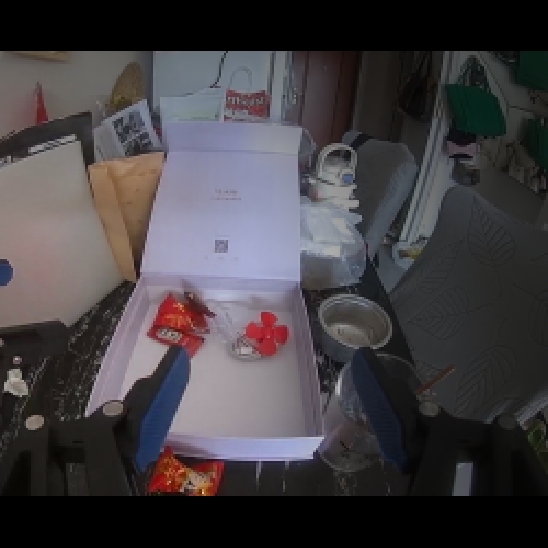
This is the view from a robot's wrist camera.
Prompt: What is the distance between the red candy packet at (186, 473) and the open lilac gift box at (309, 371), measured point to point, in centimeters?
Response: 16.8 cm

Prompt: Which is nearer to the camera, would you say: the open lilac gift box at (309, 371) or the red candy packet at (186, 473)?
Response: the red candy packet

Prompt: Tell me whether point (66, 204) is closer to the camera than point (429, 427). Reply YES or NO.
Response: NO

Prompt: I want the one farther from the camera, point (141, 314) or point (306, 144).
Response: point (306, 144)

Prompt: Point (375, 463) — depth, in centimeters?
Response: 25.4 cm

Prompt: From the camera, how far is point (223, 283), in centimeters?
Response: 39.7 cm

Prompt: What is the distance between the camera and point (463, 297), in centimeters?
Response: 44.5 cm

